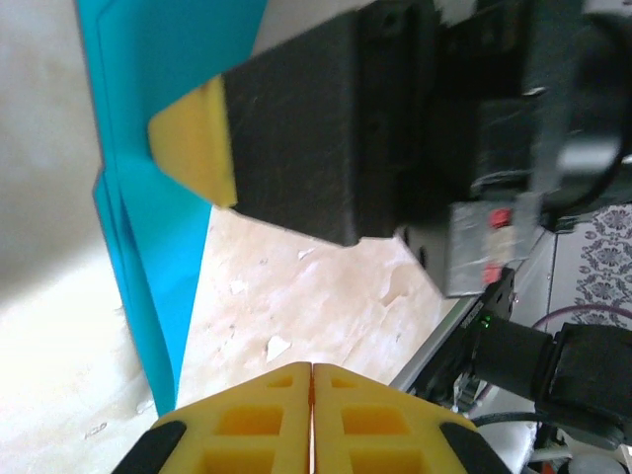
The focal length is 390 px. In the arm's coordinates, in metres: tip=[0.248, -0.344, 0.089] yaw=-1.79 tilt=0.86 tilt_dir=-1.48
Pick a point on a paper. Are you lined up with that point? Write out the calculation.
Paper: pixel (152, 49)
Spot straight below the gripper: (169, 306)
Error right in the image ≈ 0.000 m
Error up in the image ≈ 0.085 m
Image right, in the arm's axes = (cos(yaw), sin(yaw)) = (cos(-1.79), sin(-1.79)) = (-0.217, -0.976)
Image up, in the arm's axes = (-sin(yaw), cos(yaw)) = (0.976, -0.217)
Move = error right × image right + error up × image up = 0.000 × (-0.217, -0.976) + 0.085 × (0.976, -0.217) = (0.083, -0.018) m
Target = tip + move = (0.248, -0.344) + (0.083, -0.018) = (0.331, -0.362) m
Distance to move = √(0.083² + (-0.018)²) = 0.085 m
Lined up (within 0.02 m)? 0.085 ≥ 0.02, so no
